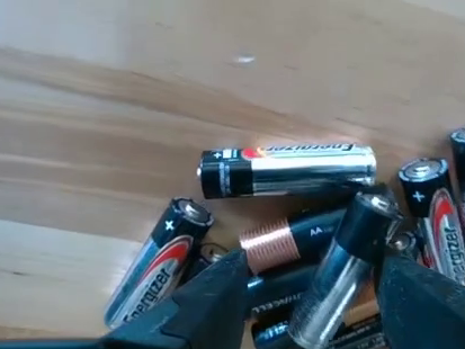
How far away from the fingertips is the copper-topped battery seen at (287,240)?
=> 0.011 meters
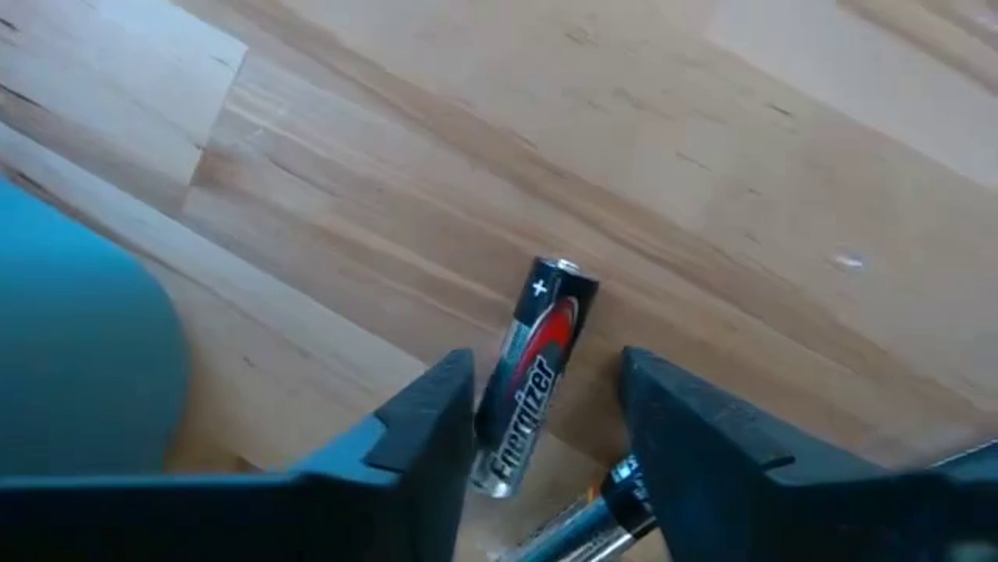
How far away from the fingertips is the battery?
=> 0.009 meters
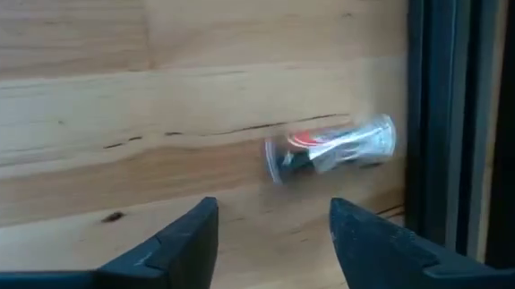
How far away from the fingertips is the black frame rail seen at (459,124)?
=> 0.082 meters
